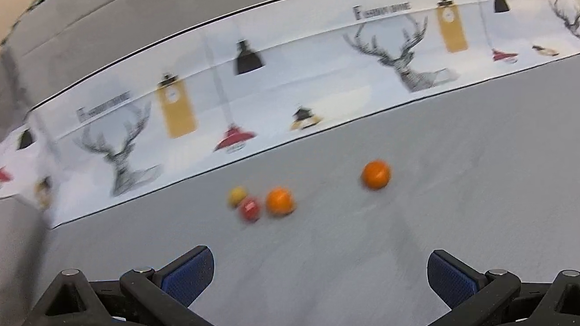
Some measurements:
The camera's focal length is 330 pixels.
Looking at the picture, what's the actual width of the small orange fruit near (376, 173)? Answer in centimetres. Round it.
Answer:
Roughly 4 cm.
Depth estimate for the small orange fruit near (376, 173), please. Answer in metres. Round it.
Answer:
Roughly 0.43 m.
